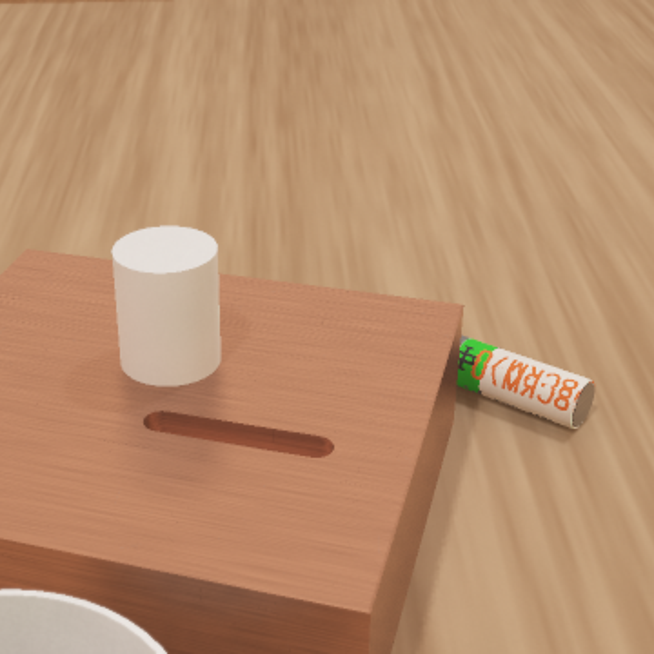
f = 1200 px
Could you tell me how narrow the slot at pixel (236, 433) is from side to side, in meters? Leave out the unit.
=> 0.008
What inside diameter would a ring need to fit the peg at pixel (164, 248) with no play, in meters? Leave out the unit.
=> 0.025
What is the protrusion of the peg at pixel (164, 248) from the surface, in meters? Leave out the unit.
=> 0.030
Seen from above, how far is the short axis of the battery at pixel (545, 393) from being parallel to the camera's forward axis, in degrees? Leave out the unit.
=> 35
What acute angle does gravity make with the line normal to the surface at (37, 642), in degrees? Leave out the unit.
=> 90
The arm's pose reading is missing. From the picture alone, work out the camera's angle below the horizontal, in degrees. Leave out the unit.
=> 30
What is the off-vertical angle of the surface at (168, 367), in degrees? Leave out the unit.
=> 0
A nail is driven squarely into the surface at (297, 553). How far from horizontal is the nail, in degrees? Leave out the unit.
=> 90
